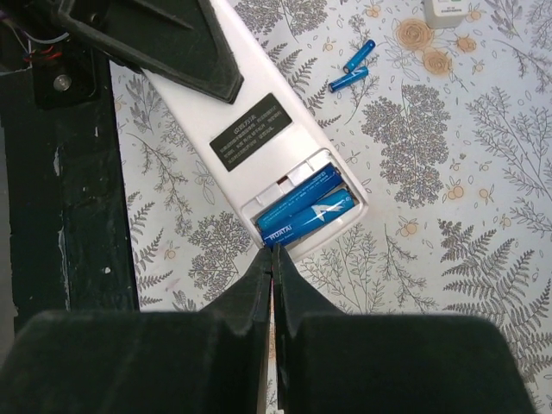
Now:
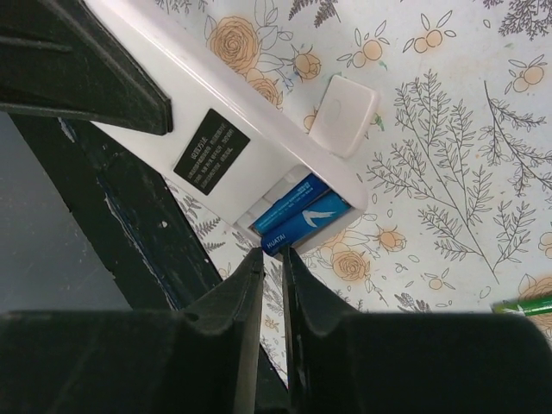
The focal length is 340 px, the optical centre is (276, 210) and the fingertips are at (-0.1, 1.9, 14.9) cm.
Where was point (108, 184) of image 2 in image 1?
[69, 220]
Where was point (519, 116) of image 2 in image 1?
[403, 251]
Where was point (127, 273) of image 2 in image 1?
[36, 313]
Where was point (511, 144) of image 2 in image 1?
[397, 268]
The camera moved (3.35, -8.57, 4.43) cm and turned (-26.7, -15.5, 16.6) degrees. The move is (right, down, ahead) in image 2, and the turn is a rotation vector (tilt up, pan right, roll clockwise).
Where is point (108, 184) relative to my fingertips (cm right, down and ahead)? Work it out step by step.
In image 1: (69, 220)
Lens distortion: small
Without the rotation = (69, 220) rotated by (26.7, 15.5, -16.6) degrees = (160, 107)
Shift in y = 107 - 184 = -77 px
Pixels from centre = 107 - 210 = -103 px
Depth = (focal length * move down - pixels from centre * move ahead) / shift = (340 * (-8.57) - (-103) * 4.43) / (-77) = (-2913.8 - (-456.29)) / (-77) = -2457.51 / (-77) = 31.9 cm
Right of the camera: about -15.9 cm
Down from the camera: about -2.5 cm
From the fingertips = (right, down, depth) - fingertips = (-15.9, -2.5, 31.9) - (-0.1, 1.9, 14.9) = (-15.8, -4.4, 17.0) cm
If I closed now, would that point be between the fingertips? no
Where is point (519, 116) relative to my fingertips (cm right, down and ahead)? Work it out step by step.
In image 1: (403, 251)
Lens distortion: small
Without the rotation = (403, 251) rotated by (26.7, 15.5, -16.6) degrees = (524, 15)
Shift in y = 15 - 116 = -101 px
Pixels from centre = 15 - 210 = -195 px
Depth = (focal length * move down - pixels from centre * move ahead) / shift = (340 * (-8.57) - (-195) * 4.43) / (-101) = (-2913.8 - (-863.85)) / (-101) = -2049.95 / (-101) = 20.3 cm
Right of the camera: about 14.7 cm
Down from the camera: about -5.7 cm
From the fingertips = (right, down, depth) - fingertips = (14.7, -5.7, 20.3) - (-0.1, 1.9, 14.9) = (14.8, -7.6, 5.4) cm
If I closed now, would that point be between the fingertips? no
